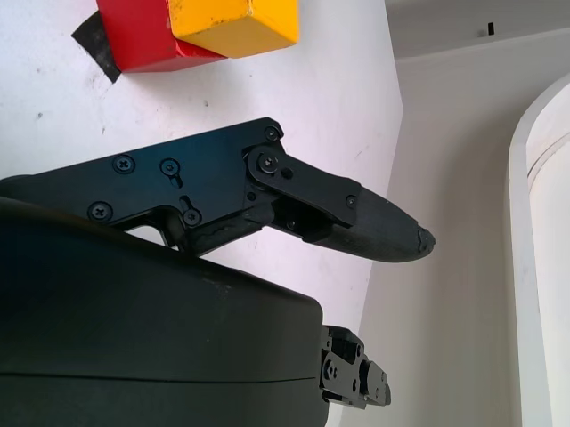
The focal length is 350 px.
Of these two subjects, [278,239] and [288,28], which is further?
[278,239]

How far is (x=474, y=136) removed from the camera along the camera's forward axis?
116.3 cm

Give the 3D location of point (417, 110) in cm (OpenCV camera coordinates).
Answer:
(47.9, -39.9, 133.8)

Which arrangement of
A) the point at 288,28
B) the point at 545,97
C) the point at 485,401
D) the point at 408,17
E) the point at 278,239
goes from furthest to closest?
the point at 408,17 → the point at 545,97 → the point at 485,401 → the point at 278,239 → the point at 288,28

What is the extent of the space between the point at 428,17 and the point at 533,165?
123.6 centimetres

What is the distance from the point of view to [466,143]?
1151 mm

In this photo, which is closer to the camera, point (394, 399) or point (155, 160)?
point (155, 160)

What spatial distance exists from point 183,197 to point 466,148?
4.042 feet

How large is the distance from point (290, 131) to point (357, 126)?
0.257 meters

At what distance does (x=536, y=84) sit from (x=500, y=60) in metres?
0.219

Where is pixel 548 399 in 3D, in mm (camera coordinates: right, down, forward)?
(367, 267, 499)

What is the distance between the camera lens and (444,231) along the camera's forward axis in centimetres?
96.0

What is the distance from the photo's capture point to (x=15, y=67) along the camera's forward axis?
0.513 feet

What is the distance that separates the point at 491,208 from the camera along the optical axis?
3.168 feet

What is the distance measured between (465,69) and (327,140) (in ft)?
4.074

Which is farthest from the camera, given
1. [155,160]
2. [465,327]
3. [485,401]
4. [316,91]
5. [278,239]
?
[465,327]

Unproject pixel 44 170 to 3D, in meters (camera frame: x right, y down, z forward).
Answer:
(-0.120, -0.021, 0.168)

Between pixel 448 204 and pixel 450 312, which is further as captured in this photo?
pixel 448 204

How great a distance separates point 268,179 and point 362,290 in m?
0.583

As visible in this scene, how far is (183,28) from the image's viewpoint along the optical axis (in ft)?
0.556

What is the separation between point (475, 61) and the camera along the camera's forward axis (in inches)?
56.66

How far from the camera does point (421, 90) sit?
141.3 cm

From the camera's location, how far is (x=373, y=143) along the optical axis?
716 millimetres
